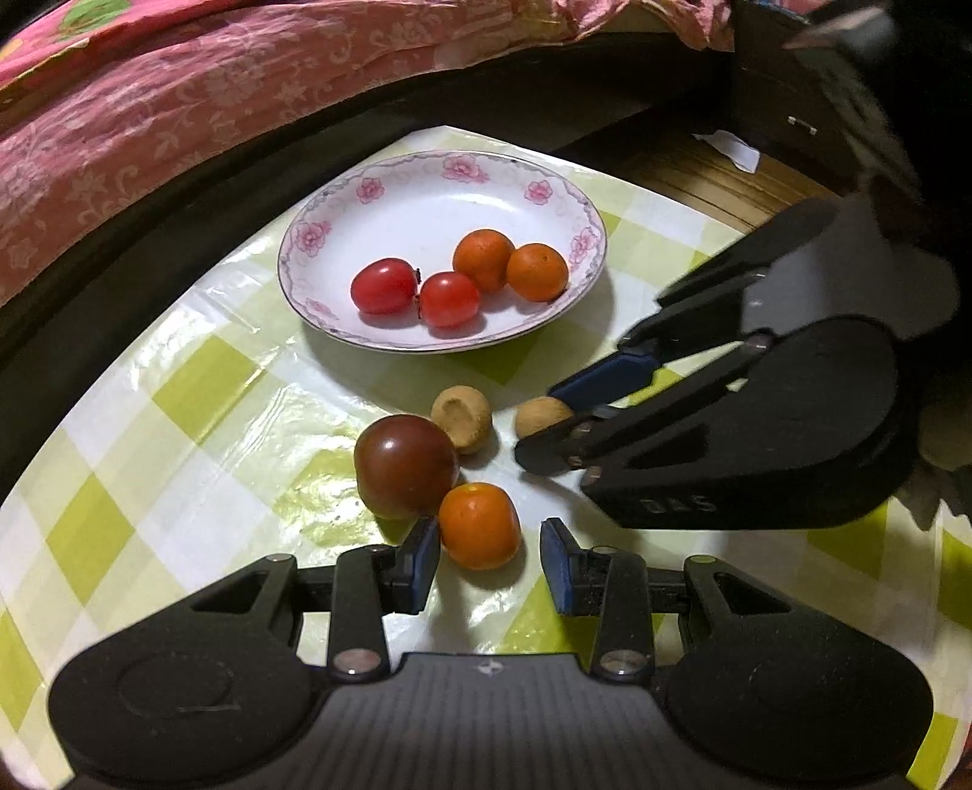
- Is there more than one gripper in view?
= Yes, there are two.
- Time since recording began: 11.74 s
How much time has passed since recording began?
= 11.74 seconds have passed since recording began.
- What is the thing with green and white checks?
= It is a shiny checked tablecloth.
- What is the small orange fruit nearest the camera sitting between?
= The jaws of the nearer gripper.
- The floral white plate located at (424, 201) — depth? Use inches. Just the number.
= 11.0
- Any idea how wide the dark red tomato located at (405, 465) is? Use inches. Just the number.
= 1.6
